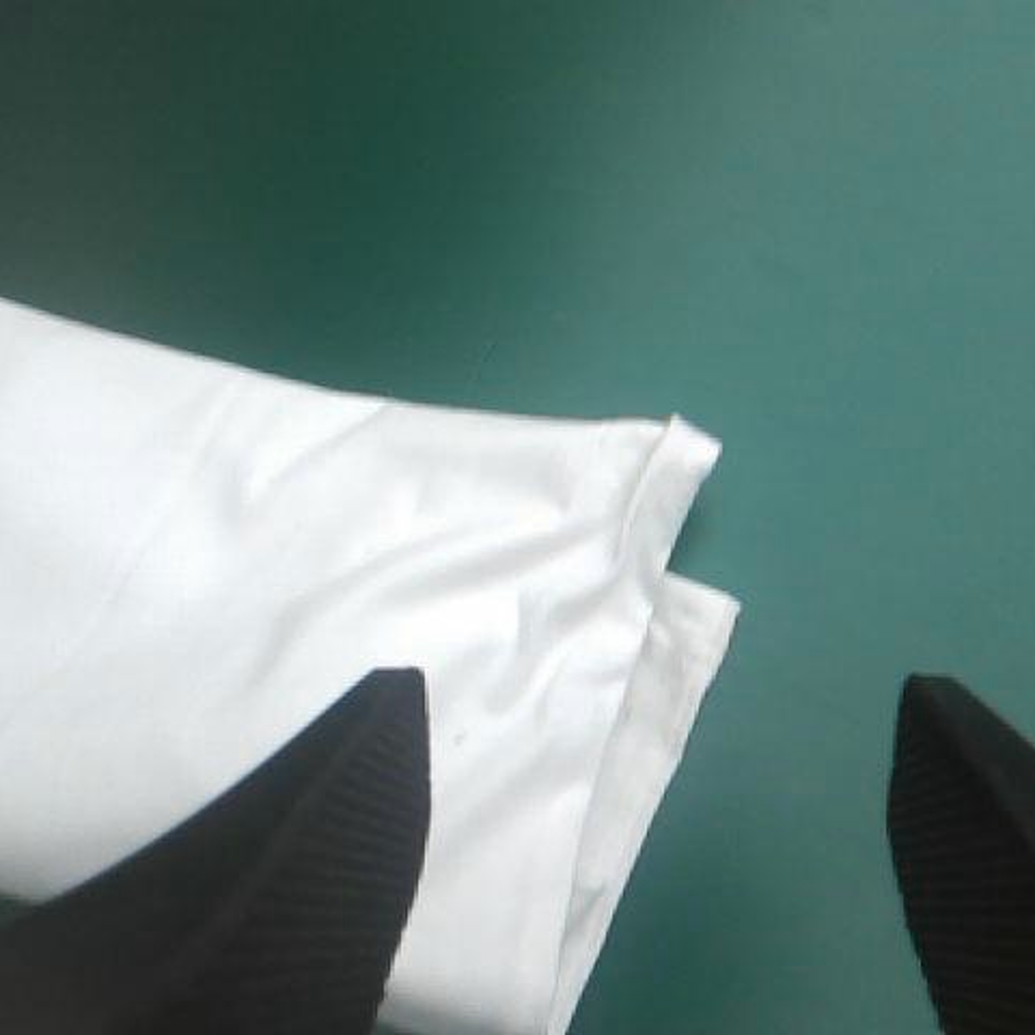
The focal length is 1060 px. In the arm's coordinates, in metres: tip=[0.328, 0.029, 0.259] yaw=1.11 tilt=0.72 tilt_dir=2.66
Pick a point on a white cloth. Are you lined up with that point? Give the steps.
White cloth: at (205, 540)
Where the gripper would land if lowered straight down: (636, 817)
Gap right in the picture ≈ -0.126 m
Gap up in the picture ≈ 0.074 m
Picture right, in the arm's axes = (cos(yaw), sin(yaw)) = (cos(1.11), sin(1.11)) = (0.445, 0.896)
Picture up, in the arm's axes = (-sin(yaw), cos(yaw)) = (-0.896, 0.445)
Move = gap right × picture right + gap up × picture up = -0.126 × (0.445, 0.896) + 0.074 × (-0.896, 0.445) = (-0.122, -0.080) m
Target = tip + move = (0.328, 0.029) + (-0.122, -0.080) = (0.206, -0.051) m
Distance to move = √((-0.122)² + (-0.080)²) = 0.146 m
Lined up (within 0.02 m)? 0.146 ≥ 0.02, so no
